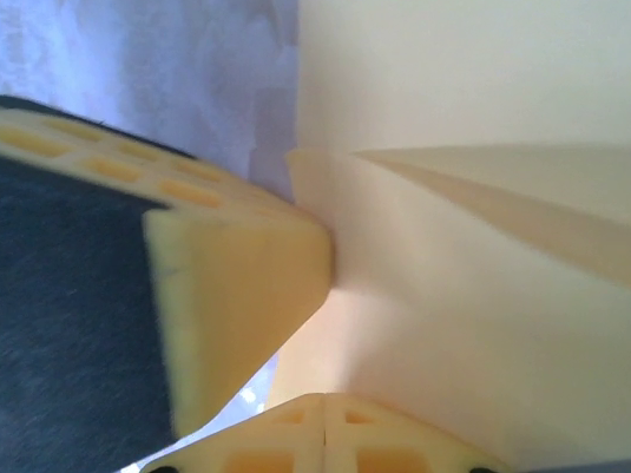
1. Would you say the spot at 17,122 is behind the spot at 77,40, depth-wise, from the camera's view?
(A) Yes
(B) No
B
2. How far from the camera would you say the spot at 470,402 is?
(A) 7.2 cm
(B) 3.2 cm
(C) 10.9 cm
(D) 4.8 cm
A
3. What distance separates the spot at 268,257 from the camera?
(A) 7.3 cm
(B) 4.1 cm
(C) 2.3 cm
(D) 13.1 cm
A
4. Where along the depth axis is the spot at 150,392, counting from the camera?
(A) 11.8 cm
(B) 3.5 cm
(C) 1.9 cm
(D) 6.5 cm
D
